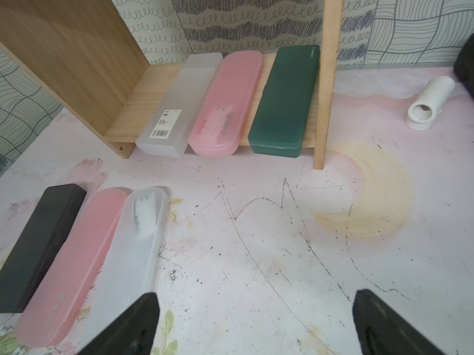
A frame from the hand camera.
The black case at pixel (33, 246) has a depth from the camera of 339 mm.
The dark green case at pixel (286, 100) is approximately 73 mm in width.
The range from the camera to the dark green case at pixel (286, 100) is 293 mm.
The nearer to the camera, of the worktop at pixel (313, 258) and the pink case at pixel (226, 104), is the worktop.
